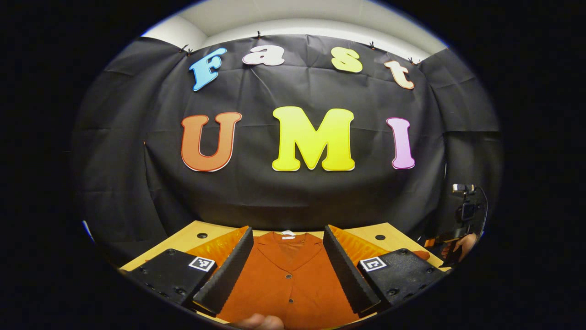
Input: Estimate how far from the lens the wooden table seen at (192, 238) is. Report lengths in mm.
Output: I'd say 476 millimeters.
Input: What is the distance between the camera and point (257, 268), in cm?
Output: I'd estimate 32.8 centimeters.
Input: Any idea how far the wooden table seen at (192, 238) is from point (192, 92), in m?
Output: About 0.808 meters.
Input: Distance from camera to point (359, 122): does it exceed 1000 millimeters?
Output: no
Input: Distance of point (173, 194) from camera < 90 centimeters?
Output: yes
